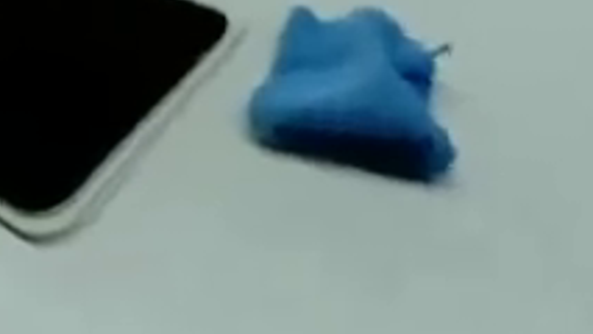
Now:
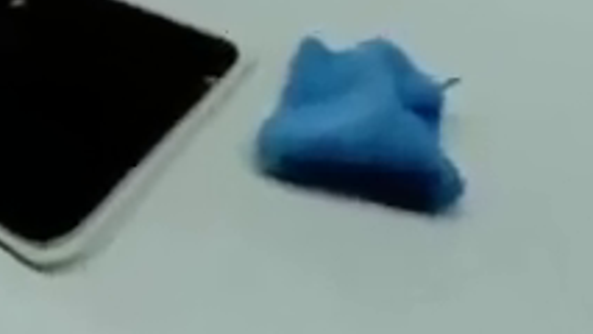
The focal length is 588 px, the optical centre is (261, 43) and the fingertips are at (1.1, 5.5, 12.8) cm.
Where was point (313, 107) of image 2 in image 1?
[304, 76]
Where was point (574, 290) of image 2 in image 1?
[568, 265]
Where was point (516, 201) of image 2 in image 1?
[509, 171]
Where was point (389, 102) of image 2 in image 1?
[381, 71]
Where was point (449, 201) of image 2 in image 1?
[442, 170]
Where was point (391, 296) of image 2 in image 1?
[384, 267]
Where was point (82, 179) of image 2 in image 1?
[74, 150]
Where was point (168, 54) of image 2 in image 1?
[158, 26]
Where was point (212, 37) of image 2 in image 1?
[204, 8]
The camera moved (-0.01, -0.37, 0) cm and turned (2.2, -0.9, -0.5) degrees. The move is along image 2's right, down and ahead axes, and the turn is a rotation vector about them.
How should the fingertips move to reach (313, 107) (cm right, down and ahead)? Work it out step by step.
Match in image 1: (304, 76)
Lens distortion: small
Without the rotation = (304, 76) rotated by (-2.2, 0.9, 0.5) degrees = (313, 99)
Disparity in y = 99 - 107 = -8 px, too small to triangulate
Depth ≈ 25.8 cm
Right of the camera = (x - centre x) * depth / focal length = (313 - 261) * 25.8 / 588 = 2.3 cm
Down from the camera = (y - centre y) * depth / focal length = (107 - 43) * 25.8 / 588 = 2.8 cm
Offset = (right, down, depth) - fingertips = (2.3, 2.8, 25.8) - (1.1, 5.5, 12.8) = (1.2, -2.7, 13.0) cm
Would closing now pinch that exact spot? no
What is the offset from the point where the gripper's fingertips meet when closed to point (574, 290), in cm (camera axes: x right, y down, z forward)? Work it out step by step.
Match in image 1: (568, 265)
Lens distortion: too large to triangulate
Depth ≈ 20.7 cm
Right of the camera ≈ 13.2 cm
Down from the camera ≈ 10.4 cm
Offset = (right, down, depth) - fingertips = (13.2, 10.4, 20.7) - (1.1, 5.5, 12.8) = (12.1, 4.9, 7.9) cm
Would closing now pinch that exact spot? no
